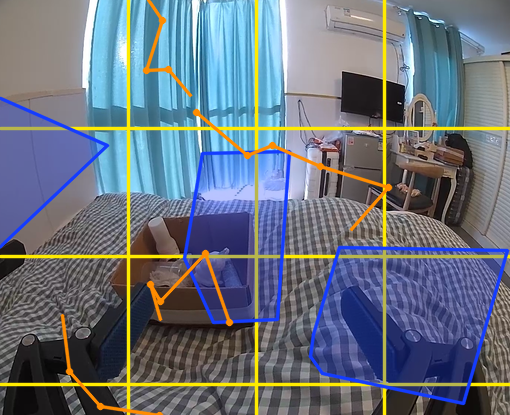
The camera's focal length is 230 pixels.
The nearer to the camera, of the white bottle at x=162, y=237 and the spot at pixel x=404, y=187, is the white bottle at x=162, y=237.
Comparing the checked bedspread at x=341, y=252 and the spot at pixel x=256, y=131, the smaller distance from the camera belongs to the checked bedspread at x=341, y=252.
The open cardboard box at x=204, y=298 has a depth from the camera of twenty-nine centimetres.
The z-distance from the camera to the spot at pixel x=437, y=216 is one hundred ninety-eight centimetres.
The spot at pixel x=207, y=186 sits two hundred sixty-two centimetres from the camera.
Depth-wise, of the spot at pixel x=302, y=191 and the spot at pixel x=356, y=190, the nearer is the spot at pixel x=356, y=190.
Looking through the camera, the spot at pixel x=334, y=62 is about one hundred ninety centimetres away.
